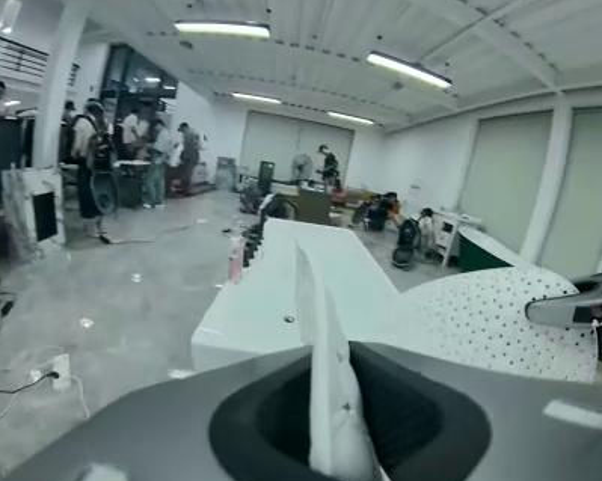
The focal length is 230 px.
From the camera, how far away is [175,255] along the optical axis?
2348 millimetres

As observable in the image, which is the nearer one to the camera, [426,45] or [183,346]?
[183,346]

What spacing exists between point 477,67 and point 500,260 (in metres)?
2.601

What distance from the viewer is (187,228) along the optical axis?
318.5 centimetres

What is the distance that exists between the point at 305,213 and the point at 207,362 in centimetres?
268.4

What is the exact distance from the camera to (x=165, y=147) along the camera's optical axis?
356.0 cm

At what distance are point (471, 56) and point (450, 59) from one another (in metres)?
0.312

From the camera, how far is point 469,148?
319.1 cm

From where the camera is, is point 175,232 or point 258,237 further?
point 175,232

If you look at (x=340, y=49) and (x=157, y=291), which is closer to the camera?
(x=157, y=291)

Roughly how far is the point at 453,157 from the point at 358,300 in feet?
13.667

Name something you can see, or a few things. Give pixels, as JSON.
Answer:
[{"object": "white square pillar", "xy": [56, 103]}]

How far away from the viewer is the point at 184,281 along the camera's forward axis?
6.288ft

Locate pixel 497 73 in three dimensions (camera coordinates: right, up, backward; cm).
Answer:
(254.1, 228.3, -190.5)

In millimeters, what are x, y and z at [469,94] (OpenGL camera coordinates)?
(2788, 2525, -2773)

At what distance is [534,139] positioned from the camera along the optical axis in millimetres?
1976

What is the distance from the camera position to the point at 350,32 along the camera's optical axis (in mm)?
2232

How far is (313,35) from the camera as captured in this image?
98.21 inches
